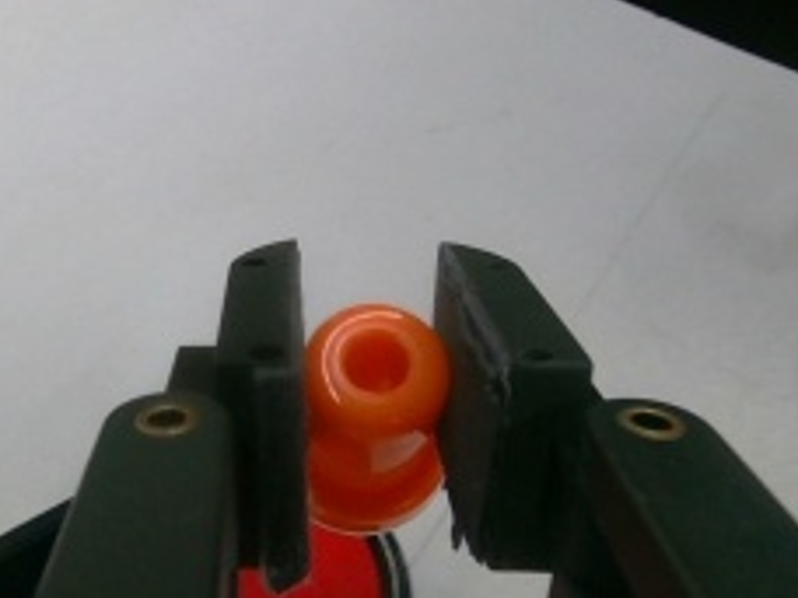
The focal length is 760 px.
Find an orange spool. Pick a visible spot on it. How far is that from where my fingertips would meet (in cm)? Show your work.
Where the fingertips would meet: at (348, 348), depth ≈ 10.8 cm
Orange spool: at (372, 354), depth ≈ 10.1 cm
Ahead = object depth - fingertip depth = 10.1 - 10.8 = -0.7 cm
Right of the fingertips ≈ 0.3 cm
Down from the fingertips ≈ 0.1 cm
Total distance = √(ahead² + right² + down²) = √((-0.7)² + 0.3² + 0.1²) = 0.8 cm
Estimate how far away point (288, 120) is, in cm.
28.7
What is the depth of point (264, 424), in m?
0.079
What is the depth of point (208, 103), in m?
0.285
